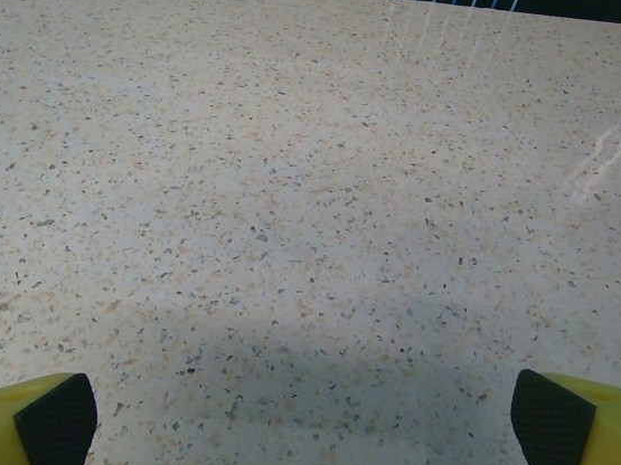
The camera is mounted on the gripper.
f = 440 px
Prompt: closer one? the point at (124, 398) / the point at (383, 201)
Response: point at (124, 398)

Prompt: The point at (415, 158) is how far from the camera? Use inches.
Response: 10.0

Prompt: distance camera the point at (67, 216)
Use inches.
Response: 8.1

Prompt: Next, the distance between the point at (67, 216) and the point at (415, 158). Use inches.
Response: 7.4

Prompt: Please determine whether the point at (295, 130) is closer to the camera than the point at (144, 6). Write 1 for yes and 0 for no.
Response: 1

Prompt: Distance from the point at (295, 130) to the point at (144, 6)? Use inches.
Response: 7.4

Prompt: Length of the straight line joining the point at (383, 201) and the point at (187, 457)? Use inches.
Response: 5.8

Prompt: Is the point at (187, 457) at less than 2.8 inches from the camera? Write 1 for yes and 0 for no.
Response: 0

